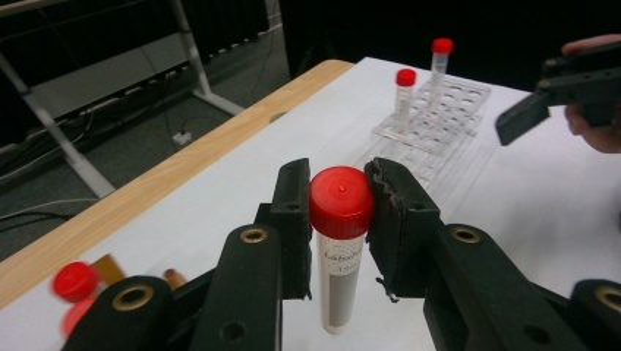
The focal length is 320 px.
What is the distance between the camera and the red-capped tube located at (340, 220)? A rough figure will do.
8 cm
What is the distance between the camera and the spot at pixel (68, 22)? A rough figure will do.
149 cm
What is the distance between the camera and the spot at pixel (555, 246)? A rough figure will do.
31 cm
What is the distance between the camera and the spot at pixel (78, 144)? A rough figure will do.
164 cm
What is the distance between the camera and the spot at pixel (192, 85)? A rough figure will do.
202 cm
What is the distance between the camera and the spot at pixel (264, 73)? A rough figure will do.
205 cm
